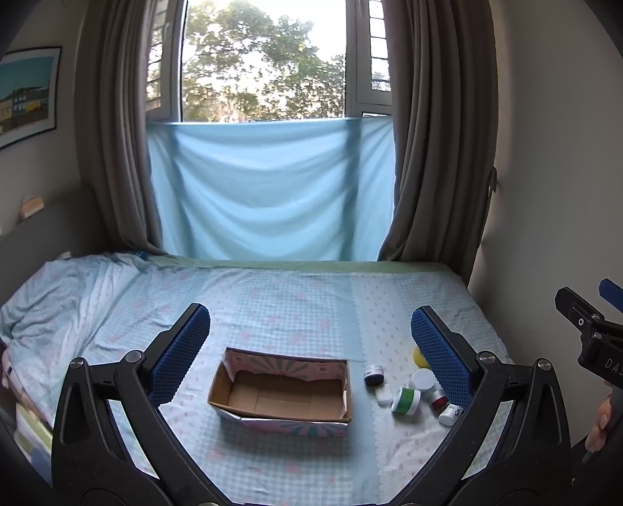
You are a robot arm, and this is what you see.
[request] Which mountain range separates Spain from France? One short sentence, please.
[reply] The Pyrenees separate Spain from France.
[request] Given the surface at x=164, y=157 and the dark jar at x=373, y=375, return the one closer to the camera. Answer in a sentence.
[reply] The dark jar at x=373, y=375 is closer to the camera.
[request] How far back from the lens is the open cardboard box at x=282, y=392? Round it. Answer in a sentence.
[reply] The open cardboard box at x=282, y=392 sits about 52 centimeters away.
[request] Tell me the distance from the viewpoint to the bed at x=296, y=299. Round it. Tell me briefly.
[reply] Depth: 85 centimeters.
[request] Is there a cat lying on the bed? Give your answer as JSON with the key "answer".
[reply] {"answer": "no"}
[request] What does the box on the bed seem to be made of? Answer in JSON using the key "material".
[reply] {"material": "cardboard"}
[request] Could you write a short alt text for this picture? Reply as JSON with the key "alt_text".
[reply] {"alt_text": "Black gripper jaws with blue pads reach over a bed by a window, where an empty box sits near a few small containers."}
[request] depth of the green jar at x=404, y=400
Round it. Answer in a sentence.
[reply] Its depth is about 44 centimeters.
